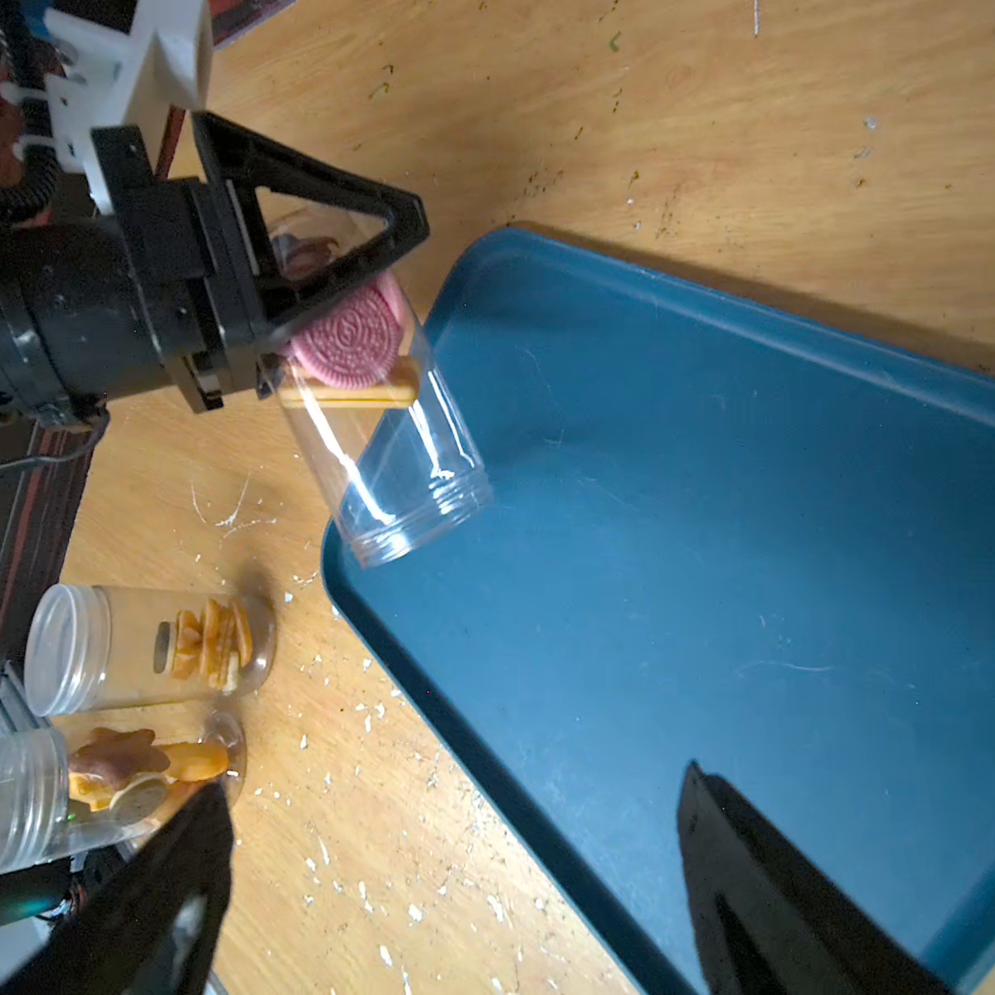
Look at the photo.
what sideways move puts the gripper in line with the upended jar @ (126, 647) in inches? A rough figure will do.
Left: 7 inches.
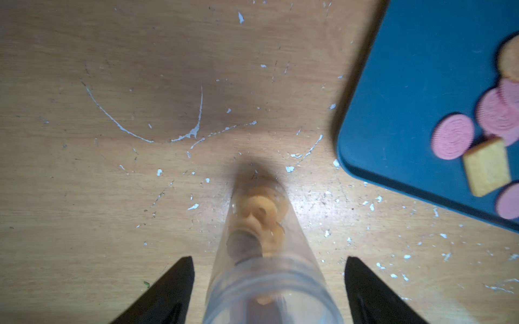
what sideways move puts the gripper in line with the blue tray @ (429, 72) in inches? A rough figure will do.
Right: 6 inches.
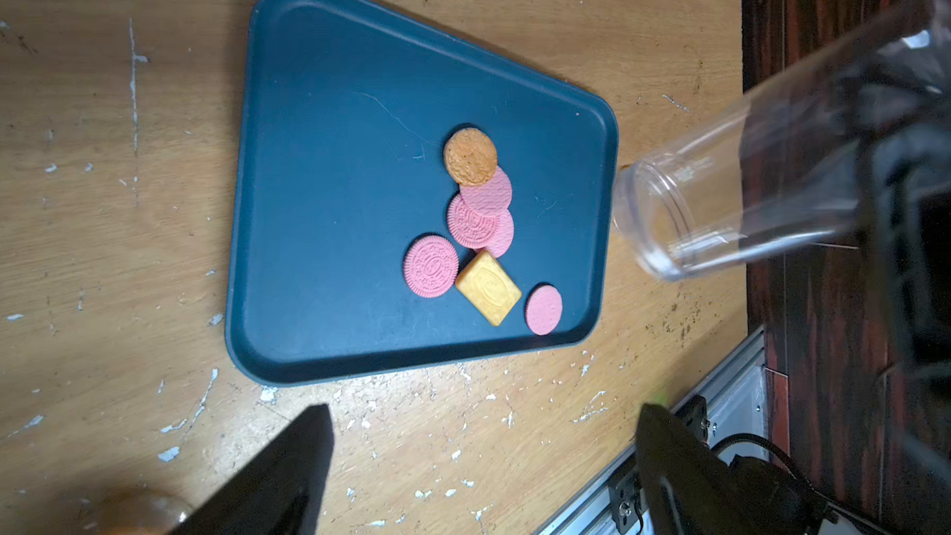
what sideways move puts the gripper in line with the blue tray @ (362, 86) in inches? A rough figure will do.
Left: 3 inches.
